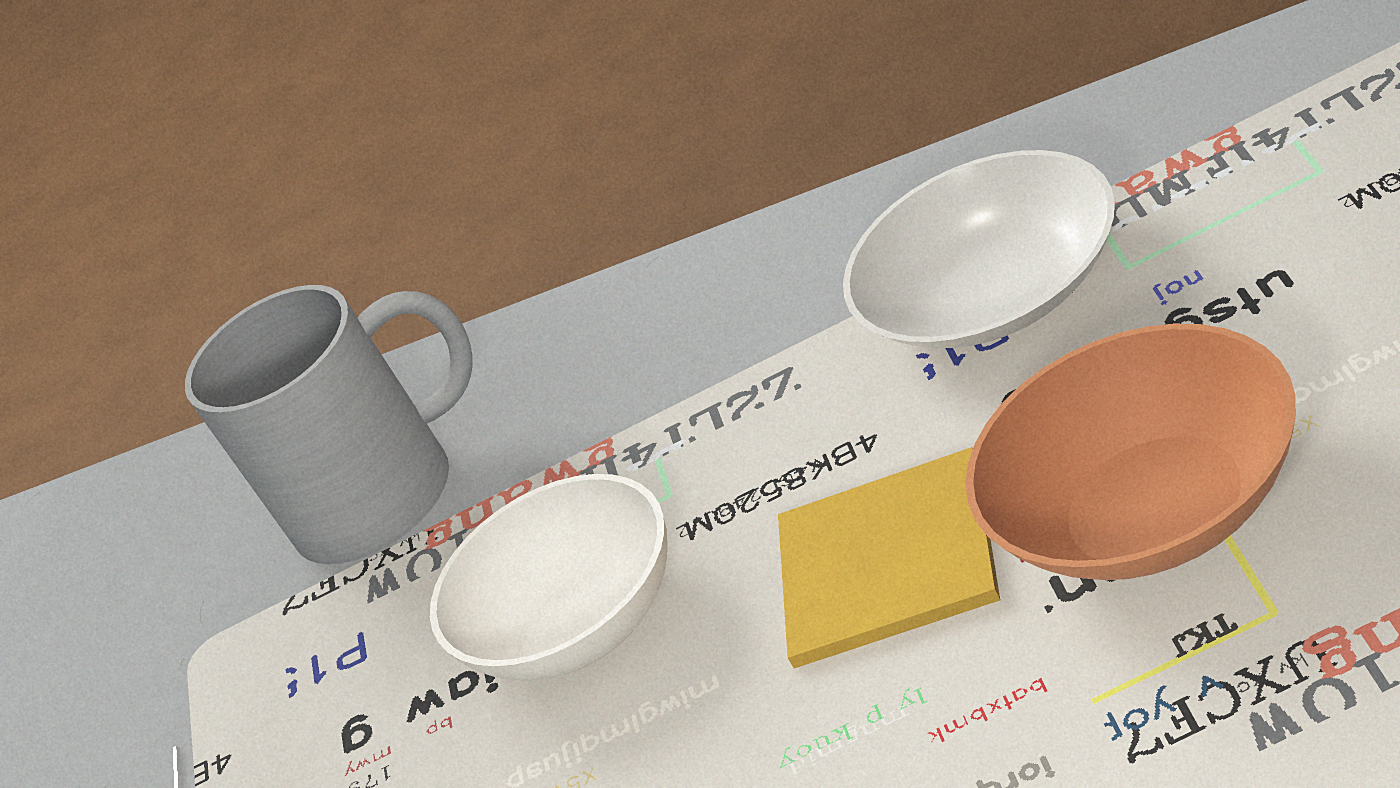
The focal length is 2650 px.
> Please report the distance between the lens and the surface at (201,429). Report lengths in inches. Reply in plain English.
The depth at the surface at (201,429) is 50.5 inches.
> Distance between the bowl at (980,249) and the mug at (330,421) please
Report lengths in inches. Reply in plain English.
The distance from the bowl at (980,249) to the mug at (330,421) is 11.1 inches.
> Is the mug at (330,421) in excess of 100 inches from the lens? (yes/no)
No.
> Estimate the distance that separates the surface at (252,467) and the surface at (531,619). Report lengths in inches. Reply in plain English.
In the real scene, the surface at (252,467) and the surface at (531,619) are separated by 5.9 inches, point to point.
